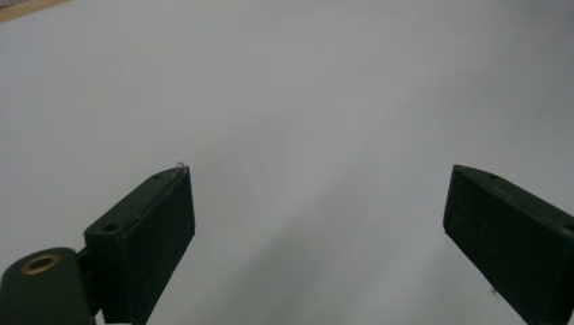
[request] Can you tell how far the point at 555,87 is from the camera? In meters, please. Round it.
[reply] 0.21
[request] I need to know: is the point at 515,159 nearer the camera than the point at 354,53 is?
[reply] yes
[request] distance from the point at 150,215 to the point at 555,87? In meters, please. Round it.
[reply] 0.27
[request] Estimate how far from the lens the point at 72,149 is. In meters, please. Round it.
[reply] 0.19
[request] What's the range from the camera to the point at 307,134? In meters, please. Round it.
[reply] 0.19
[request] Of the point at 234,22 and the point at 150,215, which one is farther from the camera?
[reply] point at 234,22
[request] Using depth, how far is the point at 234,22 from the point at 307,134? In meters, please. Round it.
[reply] 0.15
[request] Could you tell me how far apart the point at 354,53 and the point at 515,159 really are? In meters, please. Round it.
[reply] 0.14
